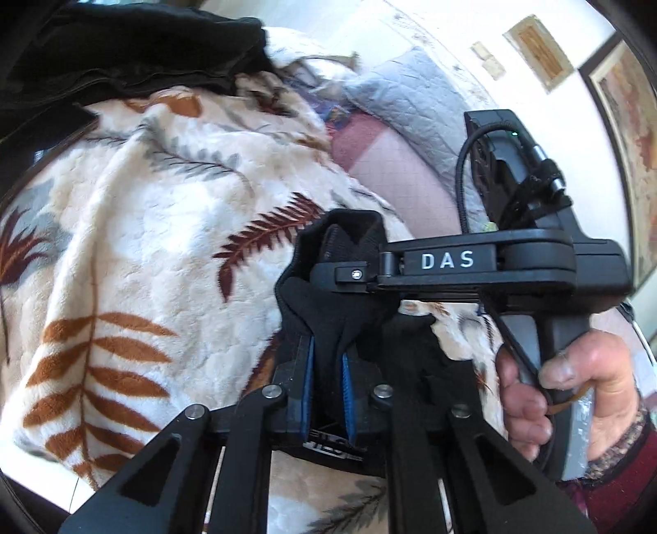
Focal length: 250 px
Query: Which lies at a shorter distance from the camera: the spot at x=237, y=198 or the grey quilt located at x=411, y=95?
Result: The spot at x=237, y=198.
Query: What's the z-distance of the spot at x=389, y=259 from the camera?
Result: 95 mm.
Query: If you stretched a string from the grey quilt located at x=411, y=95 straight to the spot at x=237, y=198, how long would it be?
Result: 589 mm.
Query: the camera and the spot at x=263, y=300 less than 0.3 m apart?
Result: Yes.
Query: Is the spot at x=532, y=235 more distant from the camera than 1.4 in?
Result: Yes.
